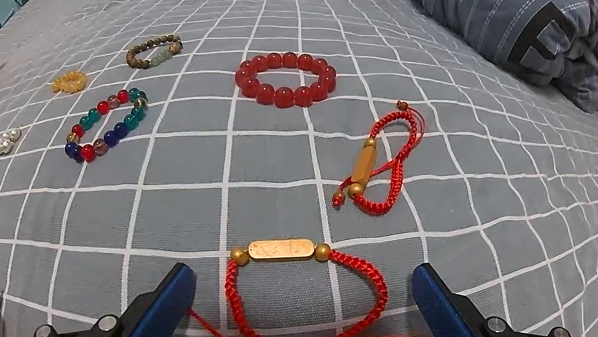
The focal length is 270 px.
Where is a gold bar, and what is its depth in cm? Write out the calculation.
Pixel: (275, 250)
Opposite edges: (248, 251), (314, 248)
Size in the image = sqrt((314 - 248)**2 + (251 - 248)**2) = 66 px
True size ~ 2.9 cm
Depth = focal length * true size / size in the image = 270 * 2.9 / 66 = 11.9 cm
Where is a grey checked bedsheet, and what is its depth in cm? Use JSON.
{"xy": [523, 198], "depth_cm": 15.1}
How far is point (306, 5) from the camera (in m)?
0.34
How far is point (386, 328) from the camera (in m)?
0.11
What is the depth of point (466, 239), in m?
0.13
